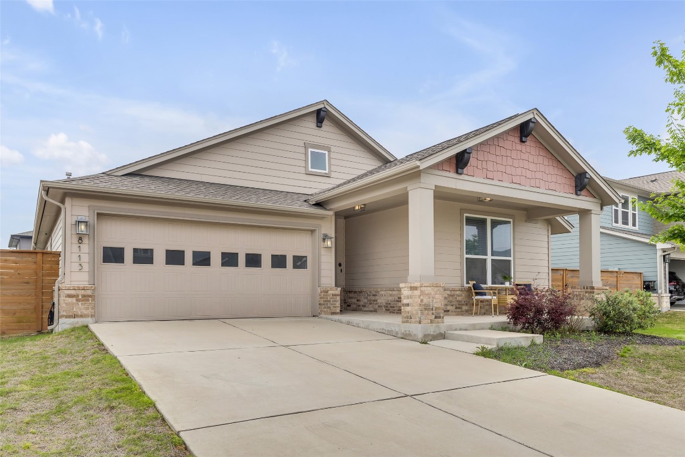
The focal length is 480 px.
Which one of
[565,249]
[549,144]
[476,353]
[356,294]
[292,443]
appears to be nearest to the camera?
[292,443]

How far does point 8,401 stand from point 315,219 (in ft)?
26.8

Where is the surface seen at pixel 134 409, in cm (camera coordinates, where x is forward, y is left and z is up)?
(452, 196, -170)

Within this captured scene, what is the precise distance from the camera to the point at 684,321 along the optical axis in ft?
49.5

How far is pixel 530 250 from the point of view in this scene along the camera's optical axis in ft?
46.3

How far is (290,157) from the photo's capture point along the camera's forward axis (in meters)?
13.5

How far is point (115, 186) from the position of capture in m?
9.80

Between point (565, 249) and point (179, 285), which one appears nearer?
point (179, 285)

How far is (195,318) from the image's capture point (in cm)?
1064

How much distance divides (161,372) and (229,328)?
372cm

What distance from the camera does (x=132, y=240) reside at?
10.1 meters

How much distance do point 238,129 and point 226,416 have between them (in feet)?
31.1

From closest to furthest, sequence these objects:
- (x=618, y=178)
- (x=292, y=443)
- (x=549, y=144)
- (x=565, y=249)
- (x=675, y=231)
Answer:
(x=292, y=443) → (x=675, y=231) → (x=549, y=144) → (x=565, y=249) → (x=618, y=178)

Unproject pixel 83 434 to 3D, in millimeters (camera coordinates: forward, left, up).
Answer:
(3990, 2148, -1704)

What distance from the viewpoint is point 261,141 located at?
13.1 meters

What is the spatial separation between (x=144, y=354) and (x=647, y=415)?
624 cm

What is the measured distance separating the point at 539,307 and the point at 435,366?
12.4 ft

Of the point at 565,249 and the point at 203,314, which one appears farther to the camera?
the point at 565,249

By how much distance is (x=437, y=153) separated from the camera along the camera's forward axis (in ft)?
30.0

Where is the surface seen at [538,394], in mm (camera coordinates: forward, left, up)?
(5684, -2315, -1963)

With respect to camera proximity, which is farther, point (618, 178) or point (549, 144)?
point (618, 178)

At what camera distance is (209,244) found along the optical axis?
36.0ft

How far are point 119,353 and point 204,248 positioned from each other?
4.38 metres
